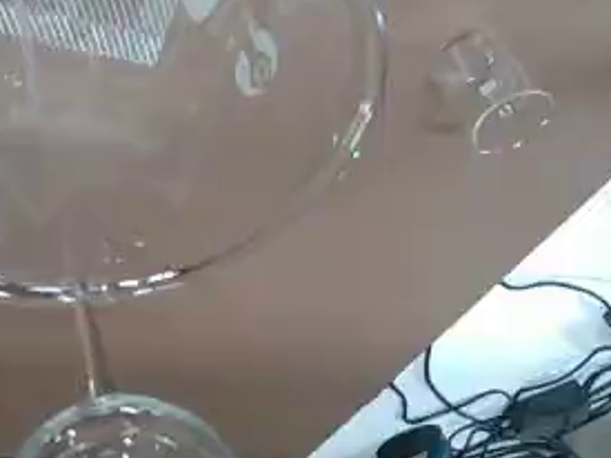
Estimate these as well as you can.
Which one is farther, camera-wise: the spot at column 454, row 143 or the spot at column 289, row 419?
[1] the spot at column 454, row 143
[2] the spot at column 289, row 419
2
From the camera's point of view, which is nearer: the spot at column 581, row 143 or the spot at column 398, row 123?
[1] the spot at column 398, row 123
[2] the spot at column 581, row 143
1
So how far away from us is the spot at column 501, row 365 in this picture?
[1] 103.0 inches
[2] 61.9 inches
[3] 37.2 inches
3
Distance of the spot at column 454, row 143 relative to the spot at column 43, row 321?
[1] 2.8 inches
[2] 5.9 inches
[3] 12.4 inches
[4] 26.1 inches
3
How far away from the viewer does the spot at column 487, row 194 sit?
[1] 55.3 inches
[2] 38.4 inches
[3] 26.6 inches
3
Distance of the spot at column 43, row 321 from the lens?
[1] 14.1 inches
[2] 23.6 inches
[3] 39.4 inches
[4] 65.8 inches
2
